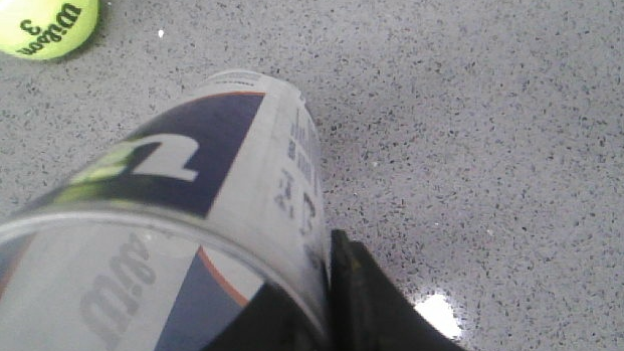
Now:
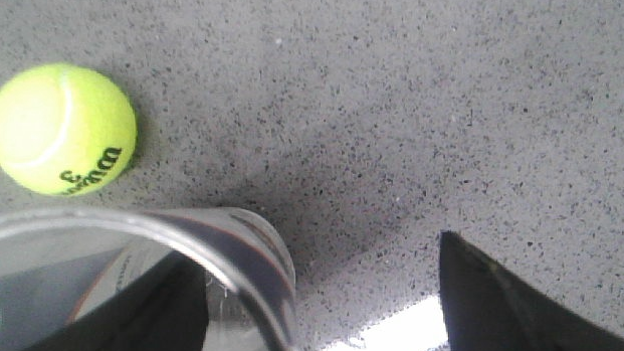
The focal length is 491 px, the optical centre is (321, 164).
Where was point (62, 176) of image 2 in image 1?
[22, 26]
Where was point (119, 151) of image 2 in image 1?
[78, 10]
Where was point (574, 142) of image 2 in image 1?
[524, 25]
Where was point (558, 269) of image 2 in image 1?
[507, 141]
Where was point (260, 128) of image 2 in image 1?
[220, 12]
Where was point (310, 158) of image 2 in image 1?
[268, 39]
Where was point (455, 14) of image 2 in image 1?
out of view
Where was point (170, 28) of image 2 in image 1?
out of view
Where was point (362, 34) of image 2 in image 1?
out of view
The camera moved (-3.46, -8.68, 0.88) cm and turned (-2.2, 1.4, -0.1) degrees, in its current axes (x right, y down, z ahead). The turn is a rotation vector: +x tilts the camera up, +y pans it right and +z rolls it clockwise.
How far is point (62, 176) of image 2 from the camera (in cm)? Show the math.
Same point in image 1: (22, 26)
Lens distortion: small
Corrected for the turn = (22, 26) rotated by (2.2, -1.4, 0.1) degrees = (2, 3)
Shift in y = 3 - 176 = -173 px
Pixels from centre = 3 - 164 = -161 px
Depth = (focal length · move down - pixels from centre · move ahead) / shift = (491 · (-8.68) - (-161) · 0.88) / (-173) = (-4261.88 - (-141.68)) / (-173) = -4120.2 / (-173) = 23.8 cm
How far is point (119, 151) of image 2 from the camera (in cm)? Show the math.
Same point in image 1: (78, 10)
Lens distortion: small
Corrected for the turn = (78, 10) rotated by (2.2, -1.4, 0.1) degrees = (60, -14)
Shift in y = -14 - 151 = -165 px
Pixels from centre = -14 - 164 = -178 px
Depth = (focal length · move down - pixels from centre · move ahead) / shift = (491 · (-8.68) - (-178) · 0.88) / (-165) = (-4261.88 - (-156.64)) / (-165) = -4105.24 / (-165) = 24.9 cm
